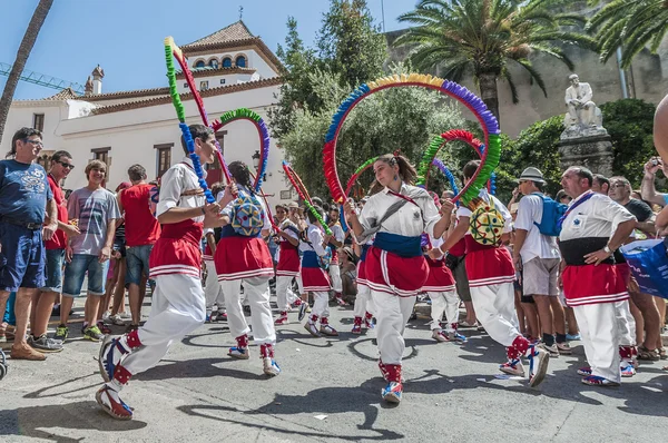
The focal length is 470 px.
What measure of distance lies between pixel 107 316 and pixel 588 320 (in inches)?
248

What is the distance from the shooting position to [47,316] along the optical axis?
490 centimetres

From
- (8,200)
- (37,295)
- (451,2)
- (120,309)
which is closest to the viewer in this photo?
(8,200)

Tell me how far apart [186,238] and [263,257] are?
1.21 metres

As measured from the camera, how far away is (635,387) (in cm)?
444

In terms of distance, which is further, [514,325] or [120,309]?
[120,309]

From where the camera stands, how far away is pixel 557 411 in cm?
367

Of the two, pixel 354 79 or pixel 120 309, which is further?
pixel 354 79

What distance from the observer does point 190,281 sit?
11.6ft

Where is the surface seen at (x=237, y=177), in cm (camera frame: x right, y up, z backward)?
(-107, 49, -520)

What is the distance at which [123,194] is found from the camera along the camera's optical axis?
631cm

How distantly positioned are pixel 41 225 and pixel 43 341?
119cm

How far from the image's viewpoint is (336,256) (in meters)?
9.74

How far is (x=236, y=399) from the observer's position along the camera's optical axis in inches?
144

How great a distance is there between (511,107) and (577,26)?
5.44 meters

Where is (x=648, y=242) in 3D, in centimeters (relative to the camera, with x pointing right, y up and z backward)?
(297, -19, -442)

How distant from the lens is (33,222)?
14.4 ft

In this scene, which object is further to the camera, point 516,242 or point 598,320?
point 516,242

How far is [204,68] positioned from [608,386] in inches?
1383

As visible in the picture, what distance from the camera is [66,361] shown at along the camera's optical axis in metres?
4.43

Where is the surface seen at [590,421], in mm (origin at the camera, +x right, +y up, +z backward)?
(1907, -1485, -3484)

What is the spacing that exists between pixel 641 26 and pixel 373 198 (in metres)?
18.7

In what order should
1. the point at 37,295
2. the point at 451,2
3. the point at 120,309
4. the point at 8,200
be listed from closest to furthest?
1. the point at 8,200
2. the point at 37,295
3. the point at 120,309
4. the point at 451,2
